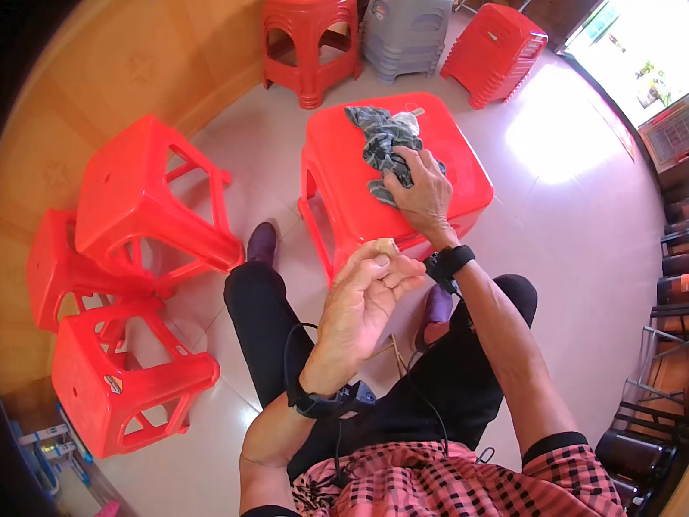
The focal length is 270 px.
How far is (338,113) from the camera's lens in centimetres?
42.7

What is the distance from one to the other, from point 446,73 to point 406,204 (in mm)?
1139

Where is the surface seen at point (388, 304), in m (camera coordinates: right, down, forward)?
(0.045, 0.048, 0.274)

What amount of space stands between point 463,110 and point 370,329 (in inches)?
50.22

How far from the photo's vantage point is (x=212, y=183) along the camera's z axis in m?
0.721

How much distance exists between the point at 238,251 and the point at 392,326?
533mm

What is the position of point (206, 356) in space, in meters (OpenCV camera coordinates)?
(-0.438, 0.292, 0.704)

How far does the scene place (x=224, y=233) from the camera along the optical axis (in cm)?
71.6

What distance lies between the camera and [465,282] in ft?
1.066

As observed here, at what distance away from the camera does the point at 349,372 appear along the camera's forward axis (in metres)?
0.249

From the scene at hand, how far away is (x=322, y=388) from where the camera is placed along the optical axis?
24.6cm

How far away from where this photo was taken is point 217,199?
28.23 inches

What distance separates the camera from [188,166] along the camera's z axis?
66.4 centimetres

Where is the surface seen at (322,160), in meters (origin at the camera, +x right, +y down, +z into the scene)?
(-0.040, -0.162, 0.420)

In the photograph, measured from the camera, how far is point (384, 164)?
36.0 centimetres
